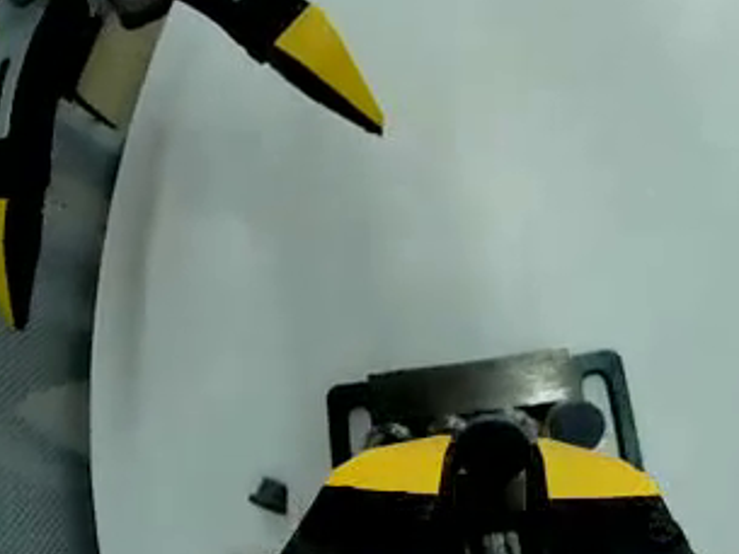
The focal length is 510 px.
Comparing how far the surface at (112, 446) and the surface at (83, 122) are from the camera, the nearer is the surface at (112, 446).
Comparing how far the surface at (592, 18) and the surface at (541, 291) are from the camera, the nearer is the surface at (541, 291).
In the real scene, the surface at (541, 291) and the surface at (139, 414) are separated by 0.23 metres, point to point.
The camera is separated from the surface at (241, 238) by 0.29 metres.
